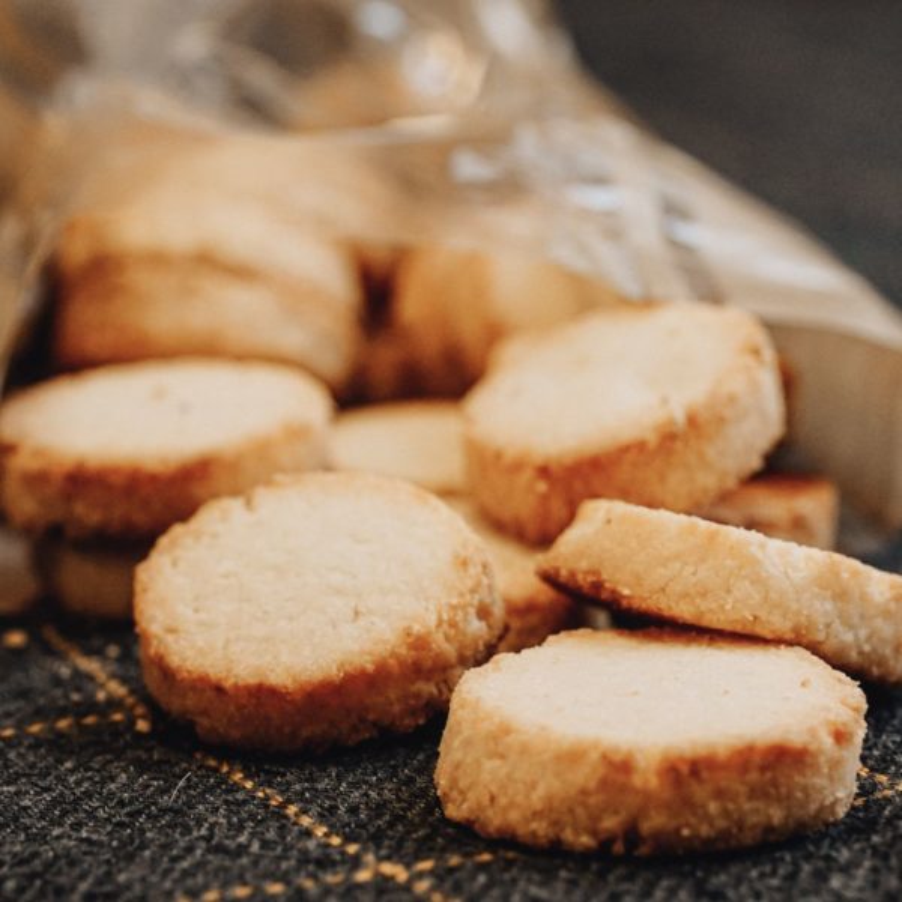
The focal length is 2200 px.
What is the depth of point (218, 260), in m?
0.327
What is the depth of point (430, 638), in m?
0.253
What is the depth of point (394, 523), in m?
0.271
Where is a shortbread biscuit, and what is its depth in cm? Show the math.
Pixel: (650, 744)
Edges: (439, 753), (860, 738)
Span in pixels = √((860 − 439)² + (753 − 738)²) = 421 px
True span ≈ 4.4 cm
Distance from the camera = focal length × true span ÷ span in pixels = 2200 × 4.4 ÷ 421 = 23.0 cm
